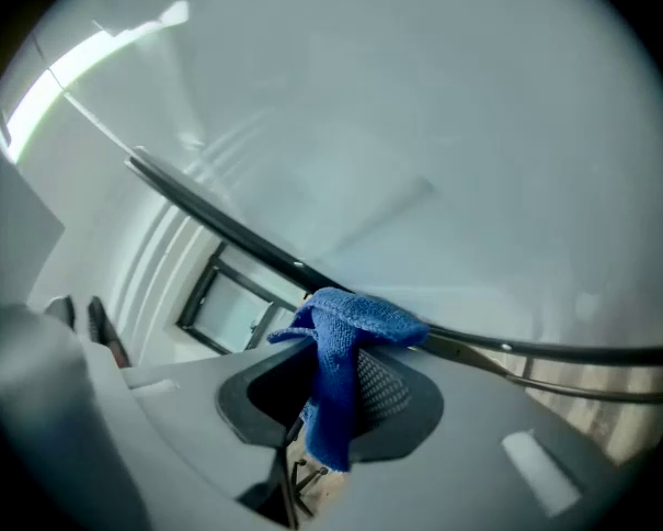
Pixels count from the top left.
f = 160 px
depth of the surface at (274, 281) about 176 centimetres
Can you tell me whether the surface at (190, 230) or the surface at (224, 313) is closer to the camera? the surface at (190, 230)
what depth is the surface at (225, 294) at about 161 centimetres
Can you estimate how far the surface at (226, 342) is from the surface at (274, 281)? about 89 centimetres
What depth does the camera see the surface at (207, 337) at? about 151 centimetres
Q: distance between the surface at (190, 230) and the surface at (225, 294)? about 74 centimetres
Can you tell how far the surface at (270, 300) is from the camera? about 173 centimetres
